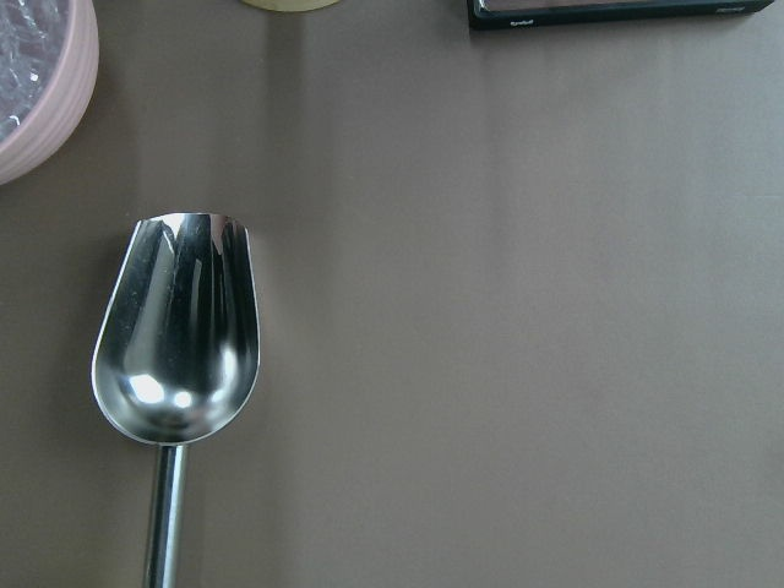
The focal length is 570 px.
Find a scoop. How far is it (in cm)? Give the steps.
Pixel: (179, 332)
Edges: (91, 373), (234, 417)
Size in pixels = √((234 − 91)² + (417 − 373)²) = 150 px
True size ≈ 8.9 cm
Distance from the camera = focal length × true size ÷ size in pixels = 570 × 8.9 ÷ 150 = 33.8 cm
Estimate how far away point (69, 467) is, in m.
0.37
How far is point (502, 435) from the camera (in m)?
0.39
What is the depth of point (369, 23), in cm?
39.5
